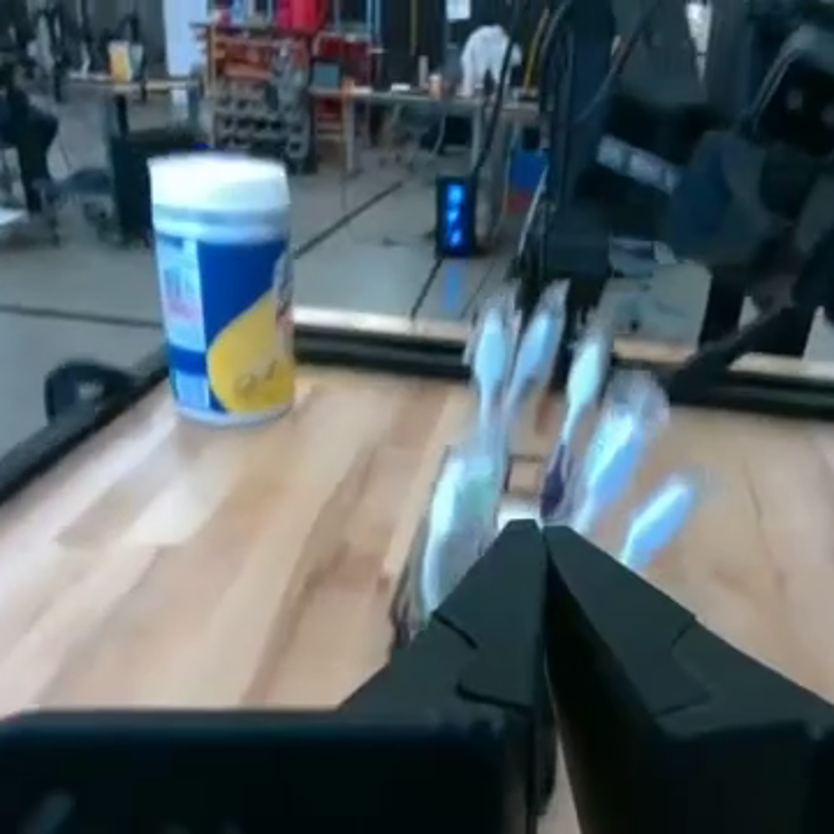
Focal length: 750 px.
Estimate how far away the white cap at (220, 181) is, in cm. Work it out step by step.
True size ≈ 10.5 cm
Edge pixels: (151, 181), (286, 181)
Apparent size = 286 − 151 = 135 px
Depth = focal length × true size / apparent size = 750 × 10.5 / 135 = 58.3 cm
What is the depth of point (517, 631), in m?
0.072
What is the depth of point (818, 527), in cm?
61.2
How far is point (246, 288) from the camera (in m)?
0.630
